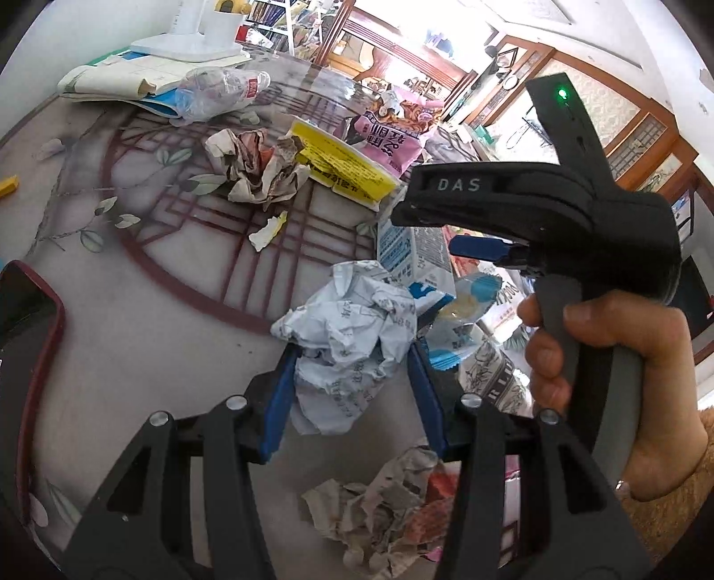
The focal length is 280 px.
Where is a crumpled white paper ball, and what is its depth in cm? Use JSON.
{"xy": [348, 330], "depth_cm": 10.2}
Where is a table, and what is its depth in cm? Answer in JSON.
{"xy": [134, 339], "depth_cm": 11.6}
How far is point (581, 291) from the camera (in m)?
0.09
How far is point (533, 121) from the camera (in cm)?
251.4
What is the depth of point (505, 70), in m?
2.98
